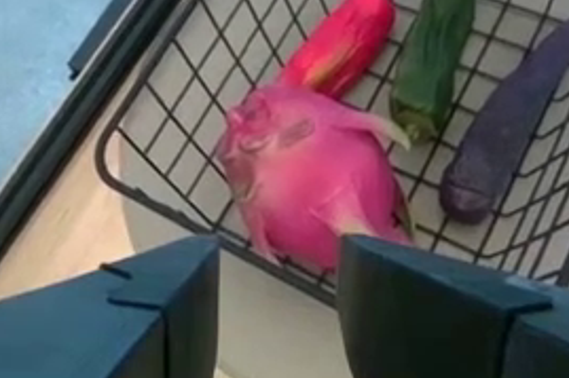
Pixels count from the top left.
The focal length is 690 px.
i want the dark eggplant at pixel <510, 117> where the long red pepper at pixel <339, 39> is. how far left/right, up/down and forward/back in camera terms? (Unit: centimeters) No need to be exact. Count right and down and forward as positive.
[-9, -5, 5]
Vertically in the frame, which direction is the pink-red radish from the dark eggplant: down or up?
down
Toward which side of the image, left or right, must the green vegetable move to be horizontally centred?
left
